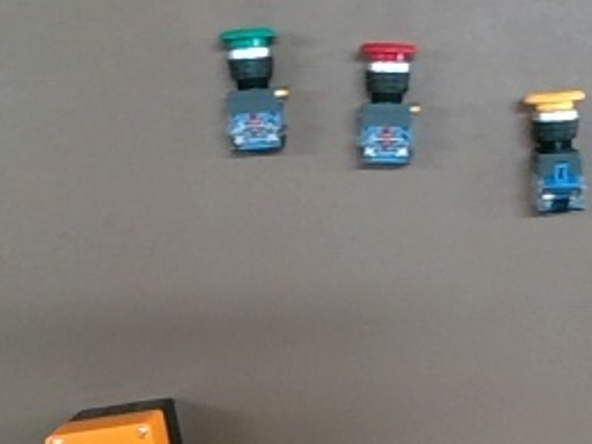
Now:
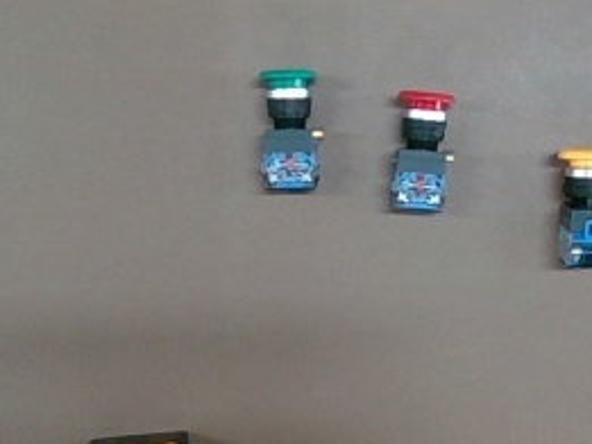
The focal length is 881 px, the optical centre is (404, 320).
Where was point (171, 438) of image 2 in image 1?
[156, 405]
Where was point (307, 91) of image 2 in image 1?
[268, 50]
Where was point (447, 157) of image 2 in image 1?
[413, 108]
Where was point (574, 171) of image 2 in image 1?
[542, 115]
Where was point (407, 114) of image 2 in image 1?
[369, 67]
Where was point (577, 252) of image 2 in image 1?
[548, 197]
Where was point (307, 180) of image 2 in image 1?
[273, 140]
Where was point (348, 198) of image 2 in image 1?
[316, 156]
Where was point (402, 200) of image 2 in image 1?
[369, 155]
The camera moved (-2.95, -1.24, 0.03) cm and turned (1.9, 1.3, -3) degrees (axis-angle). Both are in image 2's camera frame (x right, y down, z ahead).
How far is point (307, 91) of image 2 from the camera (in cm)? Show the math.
Same point in image 1: (268, 50)
Lens distortion: small
Corrected for the turn = (268, 50) rotated by (-1.9, -1.3, 3) degrees = (262, 74)
Parallax in x = 262 - 307 = -45 px
Pixels from centre = 262 - 404 = -142 px
Depth = (focal length × move right - pixels from centre × move ahead) / parallax = (881 × (-2.95) - (-142) × 0.03) / (-45) = (-2598.95 - (-4.26)) / (-45) = -2594.69 / (-45) = 57.7 cm
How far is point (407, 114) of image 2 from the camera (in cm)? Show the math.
Same point in image 1: (369, 67)
Lens distortion: small
Corrected for the turn = (369, 67) rotated by (-1.9, -1.3, 3) degrees = (362, 96)
Parallax in x = 362 - 407 = -45 px
Pixels from centre = 362 - 404 = -42 px
Depth = (focal length × move right - pixels from centre × move ahead) / parallax = (881 × (-2.95) - (-42) × 0.03) / (-45) = (-2598.95 - (-1.26)) / (-45) = -2597.69 / (-45) = 57.7 cm
